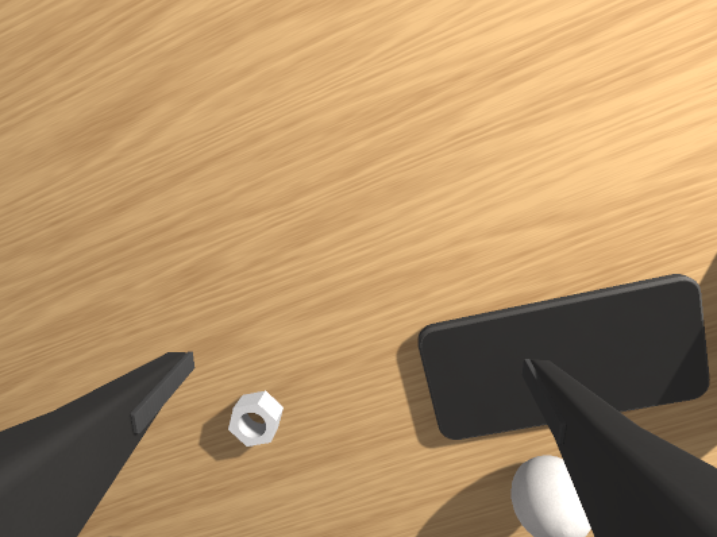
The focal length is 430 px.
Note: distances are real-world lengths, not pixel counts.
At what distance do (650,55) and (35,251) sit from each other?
0.340m

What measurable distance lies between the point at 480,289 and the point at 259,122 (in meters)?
0.145

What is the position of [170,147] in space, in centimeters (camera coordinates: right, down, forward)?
(-9.9, -6.4, 22.9)

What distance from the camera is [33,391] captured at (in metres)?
0.282

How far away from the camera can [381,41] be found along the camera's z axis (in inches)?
7.93

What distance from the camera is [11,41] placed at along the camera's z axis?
0.739 ft

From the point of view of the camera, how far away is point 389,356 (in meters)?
0.245

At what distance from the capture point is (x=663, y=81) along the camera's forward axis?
189 mm

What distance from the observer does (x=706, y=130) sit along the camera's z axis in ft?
0.631

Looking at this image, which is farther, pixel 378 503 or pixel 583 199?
pixel 378 503

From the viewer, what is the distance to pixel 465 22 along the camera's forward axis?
0.638 feet

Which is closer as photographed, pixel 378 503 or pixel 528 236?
pixel 528 236

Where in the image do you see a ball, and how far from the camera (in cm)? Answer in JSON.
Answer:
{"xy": [548, 502], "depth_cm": 21.4}

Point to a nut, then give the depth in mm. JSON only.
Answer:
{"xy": [254, 428], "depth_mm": 262}

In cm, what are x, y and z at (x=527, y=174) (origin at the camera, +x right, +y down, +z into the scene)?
(8.6, -4.8, 20.9)

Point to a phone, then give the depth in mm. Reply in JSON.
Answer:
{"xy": [579, 333], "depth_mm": 219}

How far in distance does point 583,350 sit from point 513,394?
44 mm

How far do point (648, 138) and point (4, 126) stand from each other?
334 mm

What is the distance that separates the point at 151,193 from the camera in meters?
0.237

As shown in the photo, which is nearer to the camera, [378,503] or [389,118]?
[389,118]
